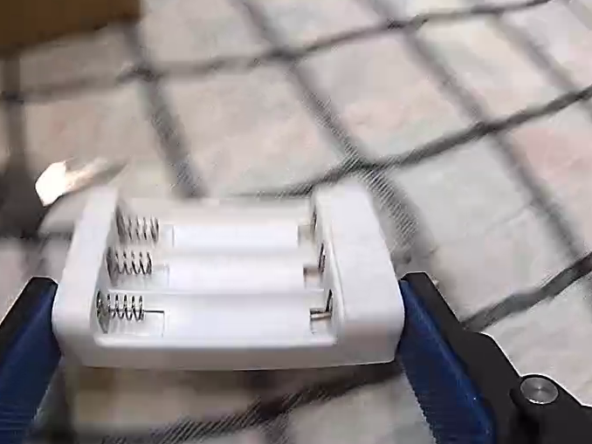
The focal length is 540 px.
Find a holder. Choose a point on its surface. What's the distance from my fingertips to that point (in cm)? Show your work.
Where the fingertips would meet: at (231, 290), depth ≈ 12.9 cm
Holder: at (228, 284), depth ≈ 12.2 cm
Ahead = object depth - fingertip depth = 12.2 - 12.9 = -0.7 cm
Right of the fingertips ≈ -0.1 cm
Down from the fingertips ≈ -0.4 cm
Distance = √(ahead² + right² + down²) = √((-0.7)² + (-0.1)² + (-0.4)²) = 0.8 cm
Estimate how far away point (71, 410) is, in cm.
11.5
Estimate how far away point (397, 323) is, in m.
0.104
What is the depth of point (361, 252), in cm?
11.9
